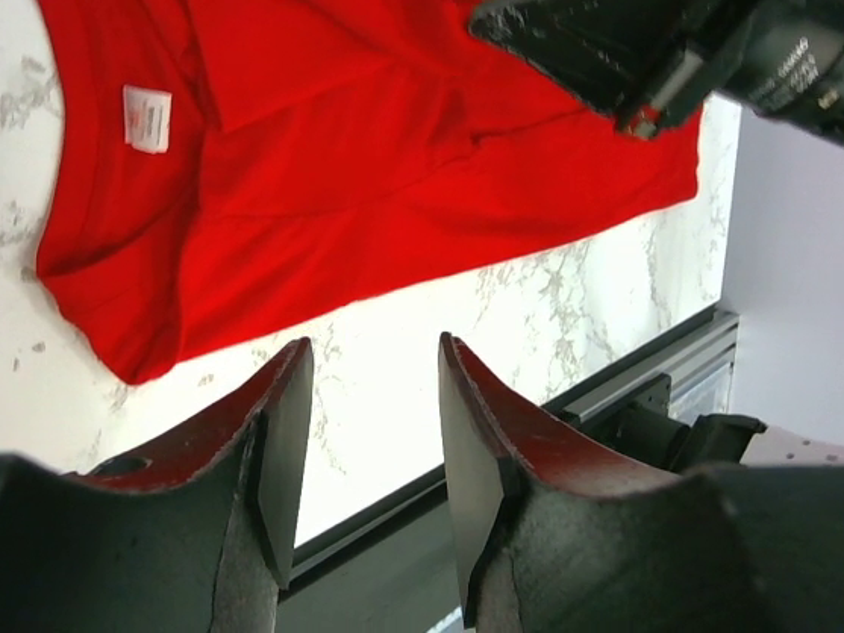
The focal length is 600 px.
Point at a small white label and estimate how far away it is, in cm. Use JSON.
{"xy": [146, 106], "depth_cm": 26.0}
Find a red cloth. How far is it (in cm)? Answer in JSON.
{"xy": [361, 152], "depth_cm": 35.2}
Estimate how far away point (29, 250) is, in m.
0.260
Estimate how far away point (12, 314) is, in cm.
26.0
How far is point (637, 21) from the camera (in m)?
0.246
